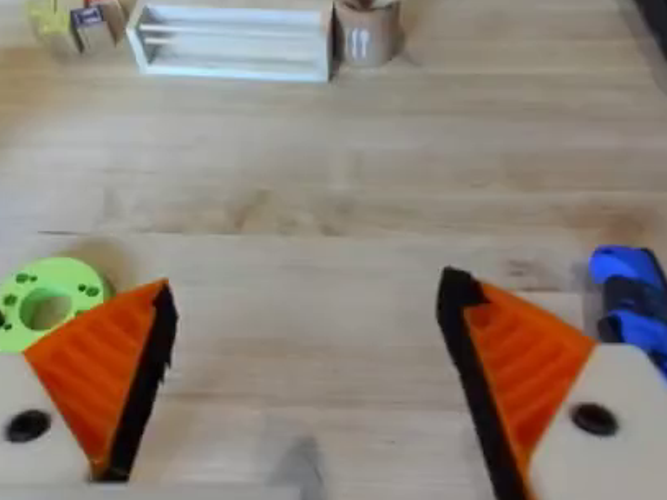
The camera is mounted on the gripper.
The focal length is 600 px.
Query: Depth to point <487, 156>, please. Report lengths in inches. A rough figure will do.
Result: That's 21 inches.
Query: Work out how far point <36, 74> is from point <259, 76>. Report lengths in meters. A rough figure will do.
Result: roughly 0.23 meters
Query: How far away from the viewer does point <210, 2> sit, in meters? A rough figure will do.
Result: It's roughly 0.57 meters from the lens.
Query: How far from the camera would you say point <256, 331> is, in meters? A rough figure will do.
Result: Roughly 0.44 meters.
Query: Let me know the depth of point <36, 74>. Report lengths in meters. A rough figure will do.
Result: Looks like 0.60 meters.
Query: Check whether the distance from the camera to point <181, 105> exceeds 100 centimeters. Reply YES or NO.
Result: NO
